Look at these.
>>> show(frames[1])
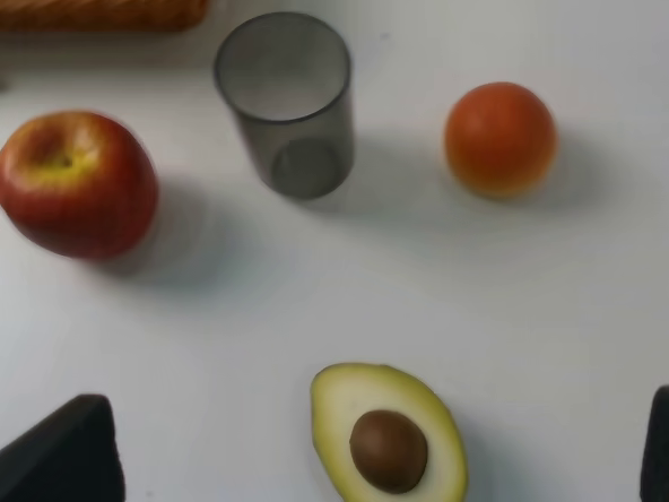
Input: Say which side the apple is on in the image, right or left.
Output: left
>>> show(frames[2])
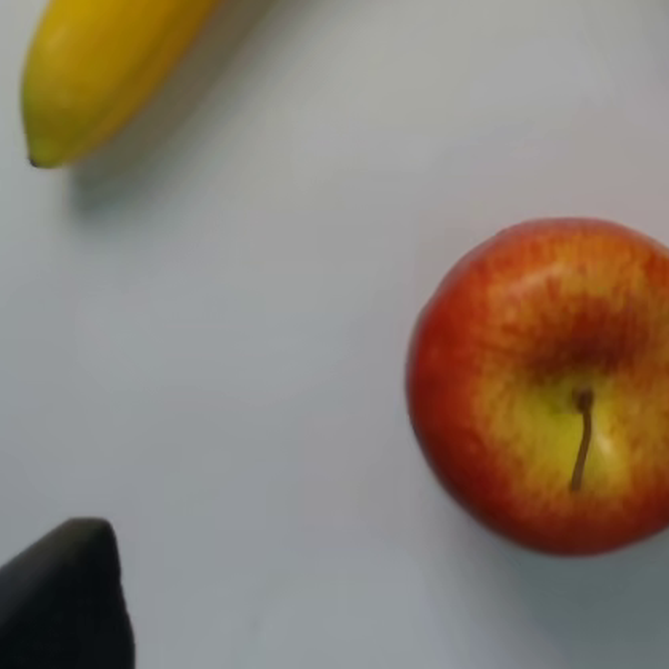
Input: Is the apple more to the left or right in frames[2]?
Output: right
